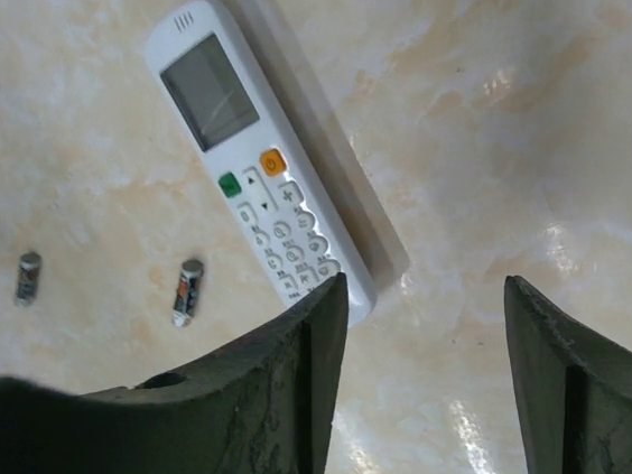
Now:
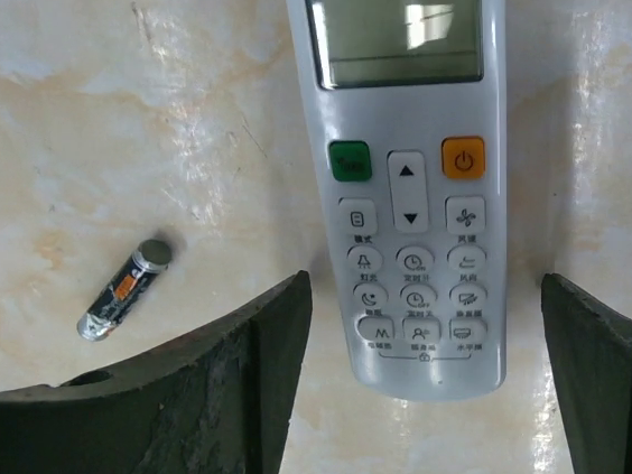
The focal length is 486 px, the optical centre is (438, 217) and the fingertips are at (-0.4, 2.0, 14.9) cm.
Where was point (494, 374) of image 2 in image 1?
[359, 299]
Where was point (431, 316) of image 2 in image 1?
[307, 265]
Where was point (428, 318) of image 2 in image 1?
[306, 267]
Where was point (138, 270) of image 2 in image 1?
[185, 277]
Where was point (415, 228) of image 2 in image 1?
[269, 211]
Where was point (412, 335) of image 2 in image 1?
[301, 281]
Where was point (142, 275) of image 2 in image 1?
[188, 280]
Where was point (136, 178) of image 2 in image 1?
[176, 227]
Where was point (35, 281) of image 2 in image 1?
[155, 298]
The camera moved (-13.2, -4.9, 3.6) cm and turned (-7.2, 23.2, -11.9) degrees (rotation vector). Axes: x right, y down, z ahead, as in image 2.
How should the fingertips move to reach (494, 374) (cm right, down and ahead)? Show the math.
Match in image 1: (359, 299)
Lens distortion: small
Without the rotation = (359, 299) rotated by (7.2, -23.2, 11.9) degrees = (121, 202)
Shift in x = 121 − 494 = -373 px
Pixels from centre = 121 − 438 = -317 px
Depth = (focal length × move right − pixels from centre × move ahead) / shift = (486 × (-13.2) − (-317) × 3.6) / (-373) = (-6415.2 − (-1141.2)) / (-373) = -5274 / (-373) = 14.1 cm
Right of the camera = (x − centre x) × depth / focal length = (494 − 438) × 14.1 / 486 = 1.6 cm
Down from the camera = (y − centre y) × depth / focal length = (374 − 217) × 14.1 / 486 = 4.6 cm
Offset = (right, down, depth) − fingertips = (1.6, 4.6, 14.1) − (-0.4, 2.0, 14.9) = (2.0, 2.6, -0.8) cm
Would the fingertips close on that exact spot? maybe
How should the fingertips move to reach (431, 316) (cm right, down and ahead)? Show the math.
Match in image 1: (307, 265)
Lens distortion: small
Without the rotation = (307, 265) rotated by (7.2, -23.2, 11.9) degrees = (54, 149)
Shift in x = 54 − 431 = -377 px
Pixels from centre = 54 − 438 = -384 px
Depth = (focal length × move right − pixels from centre × move ahead) / shift = (486 × (-13.2) − (-384) × 3.6) / (-377) = (-6415.2 − (-1382.4)) / (-377) = -5032.8 / (-377) = 13.3 cm
Right of the camera = (x − centre x) × depth / focal length = (431 − 438) × 13.3 / 486 = -0.2 cm
Down from the camera = (y − centre y) × depth / focal length = (316 − 217) × 13.3 / 486 = 2.7 cm
Offset = (right, down, depth) − fingertips = (-0.2, 2.7, 13.3) − (-0.4, 2.0, 14.9) = (0.2, 0.7, -1.6) cm
Would the fingertips close on that exact spot? yes
